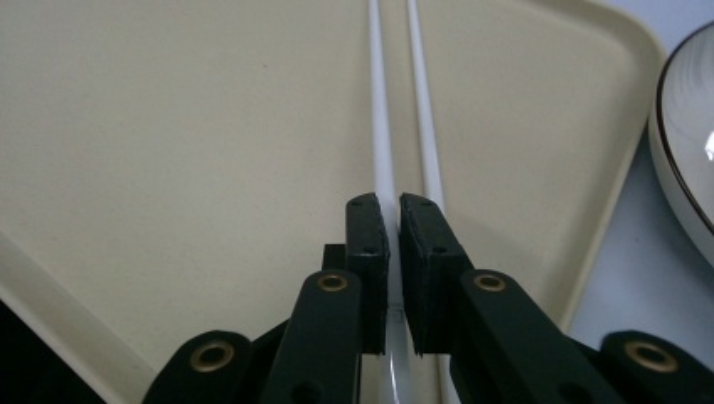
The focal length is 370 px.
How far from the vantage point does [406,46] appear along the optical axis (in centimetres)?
19.1

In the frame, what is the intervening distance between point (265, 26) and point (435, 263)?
178 millimetres

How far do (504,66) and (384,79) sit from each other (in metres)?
0.06

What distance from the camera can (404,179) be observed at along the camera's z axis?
0.502ft

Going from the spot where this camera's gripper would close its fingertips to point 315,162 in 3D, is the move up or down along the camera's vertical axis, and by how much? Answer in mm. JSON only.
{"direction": "up", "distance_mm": 23}

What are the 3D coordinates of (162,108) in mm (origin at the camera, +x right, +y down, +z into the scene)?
(-91, -44, 172)

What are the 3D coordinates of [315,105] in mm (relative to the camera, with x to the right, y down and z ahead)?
(-19, -45, 172)

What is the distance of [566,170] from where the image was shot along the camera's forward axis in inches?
6.08

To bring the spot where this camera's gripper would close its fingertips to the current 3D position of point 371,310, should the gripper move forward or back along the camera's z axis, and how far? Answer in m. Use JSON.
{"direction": "back", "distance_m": 0.034}

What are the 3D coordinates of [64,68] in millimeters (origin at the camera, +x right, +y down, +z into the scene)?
(-148, -68, 185)

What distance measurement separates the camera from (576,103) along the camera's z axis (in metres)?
0.17

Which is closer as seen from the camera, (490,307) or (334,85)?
(490,307)

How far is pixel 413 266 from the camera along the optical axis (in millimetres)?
83

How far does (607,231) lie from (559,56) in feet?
0.32

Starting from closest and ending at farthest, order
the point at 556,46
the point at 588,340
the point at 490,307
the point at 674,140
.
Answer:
the point at 490,307
the point at 588,340
the point at 674,140
the point at 556,46

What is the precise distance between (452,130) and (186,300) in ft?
0.42

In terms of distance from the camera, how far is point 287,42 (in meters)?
0.19

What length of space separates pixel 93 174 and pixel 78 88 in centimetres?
5.6

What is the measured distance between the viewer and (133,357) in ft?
0.39

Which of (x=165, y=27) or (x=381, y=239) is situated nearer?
(x=381, y=239)

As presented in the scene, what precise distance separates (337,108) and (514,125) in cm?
8.1

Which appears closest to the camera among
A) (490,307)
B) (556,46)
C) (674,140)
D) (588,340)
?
(490,307)

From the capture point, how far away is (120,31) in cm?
19.8

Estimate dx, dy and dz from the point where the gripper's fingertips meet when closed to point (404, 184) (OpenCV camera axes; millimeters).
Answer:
(11, -14, 39)

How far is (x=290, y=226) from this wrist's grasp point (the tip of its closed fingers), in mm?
46

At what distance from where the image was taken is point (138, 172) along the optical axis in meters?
0.15

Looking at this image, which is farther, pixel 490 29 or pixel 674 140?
pixel 490 29
